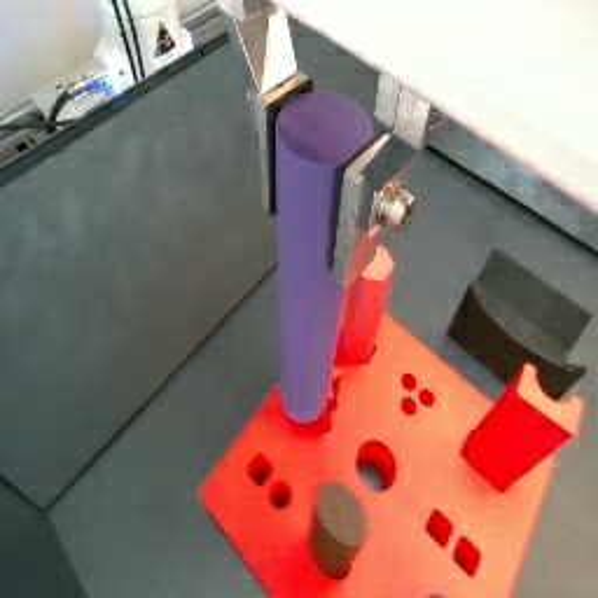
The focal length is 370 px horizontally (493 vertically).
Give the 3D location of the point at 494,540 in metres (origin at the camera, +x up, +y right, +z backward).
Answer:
(-0.149, 0.167, -0.300)

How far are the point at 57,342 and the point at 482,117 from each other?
399 mm

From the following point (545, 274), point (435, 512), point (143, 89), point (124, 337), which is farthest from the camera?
point (545, 274)

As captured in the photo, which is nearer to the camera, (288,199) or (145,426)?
(288,199)

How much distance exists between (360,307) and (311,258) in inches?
7.03

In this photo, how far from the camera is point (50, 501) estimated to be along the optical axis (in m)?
0.358

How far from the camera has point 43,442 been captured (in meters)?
0.354

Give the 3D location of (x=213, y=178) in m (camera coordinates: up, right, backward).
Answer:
(0.111, -0.094, -0.441)

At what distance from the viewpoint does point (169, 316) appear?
1.373ft

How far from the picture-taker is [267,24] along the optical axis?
0.128m

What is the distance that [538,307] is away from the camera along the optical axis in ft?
1.449

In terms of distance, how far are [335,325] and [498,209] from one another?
1.553 ft

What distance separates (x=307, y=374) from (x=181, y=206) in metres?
0.276

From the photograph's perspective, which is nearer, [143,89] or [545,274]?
[143,89]

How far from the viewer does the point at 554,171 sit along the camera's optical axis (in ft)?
0.206

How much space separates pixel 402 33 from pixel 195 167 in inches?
15.40

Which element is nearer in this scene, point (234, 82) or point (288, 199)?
point (288, 199)

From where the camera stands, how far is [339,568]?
26.0 centimetres

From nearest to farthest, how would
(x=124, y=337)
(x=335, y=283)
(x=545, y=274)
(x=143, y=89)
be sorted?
(x=335, y=283), (x=124, y=337), (x=143, y=89), (x=545, y=274)

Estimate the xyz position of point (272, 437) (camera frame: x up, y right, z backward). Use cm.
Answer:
(-9.5, -1.8, -34.1)

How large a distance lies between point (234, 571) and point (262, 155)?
0.301 metres

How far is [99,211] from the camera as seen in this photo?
37.6cm

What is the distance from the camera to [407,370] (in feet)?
1.217
